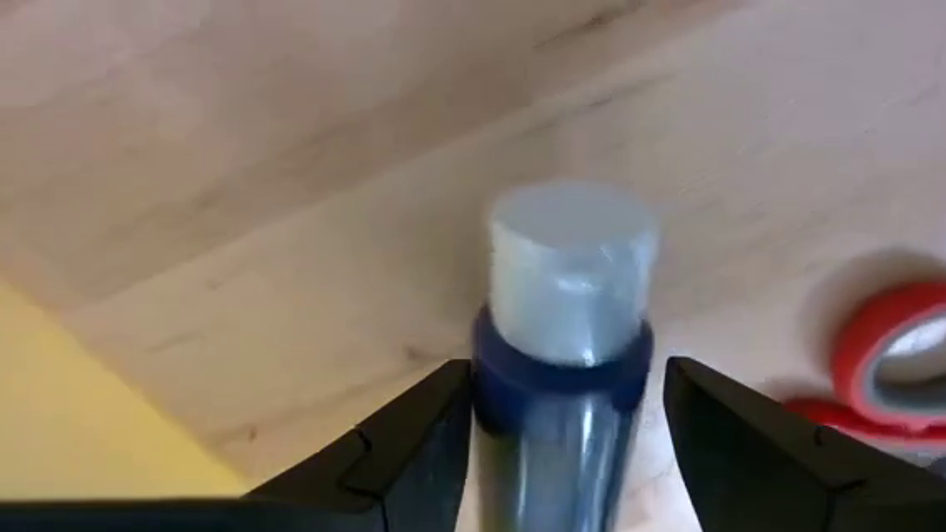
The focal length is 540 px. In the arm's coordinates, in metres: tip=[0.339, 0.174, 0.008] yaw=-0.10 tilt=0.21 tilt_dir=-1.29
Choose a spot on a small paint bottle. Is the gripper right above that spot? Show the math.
Small paint bottle: pixel (557, 374)
Where the gripper would land: (581, 387)
Offset right in the picture ~ -0.007 m
Offset up in the picture ~ 0.014 m
Picture right, in the arm's axes = (cos(yaw), sin(yaw)) = (cos(-0.10), sin(-0.10)) = (0.995, -0.100)
Picture up, in the arm's axes = (-sin(yaw), cos(yaw)) = (0.100, 0.995)
Move = offset right * picture right + offset up * picture up = -0.007 * (0.995, -0.100) + 0.014 * (0.100, 0.995) = (-0.006, 0.015) m
Target = tip + move = (0.339, 0.174) + (-0.006, 0.015) = (0.333, 0.189) m
Length of the move = sqrt((-0.006)**2 + 0.015**2) = 0.016 m
Lined up (within 0.02 m)? 0.016 < 0.02, so yes
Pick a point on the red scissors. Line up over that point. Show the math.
Red scissors: pixel (931, 366)
Where the gripper would land: (581, 387)
Offset right in the picture ~ 0.093 m
Offset up in the picture ~ -0.013 m (as if seen from straight overhead; perspective puts the point's pixel above the landing spot)
Picture right, in the arm's axes = (cos(yaw), sin(yaw)) = (cos(-0.10), sin(-0.10)) = (0.995, -0.100)
Picture up, in the arm's axes = (-sin(yaw), cos(yaw)) = (0.100, 0.995)
Move = offset right * picture right + offset up * picture up = 0.093 * (0.995, -0.100) + (-0.013) * (0.100, 0.995) = (0.091, -0.022) m
Target = tip + move = (0.339, 0.174) + (0.091, -0.022) = (0.430, 0.152) m
Length of the move = sqrt(0.091**2 + (-0.022)**2) = 0.094 m
Lined up before moving (within 0.02 m)? 0.094 >= 0.02, so no
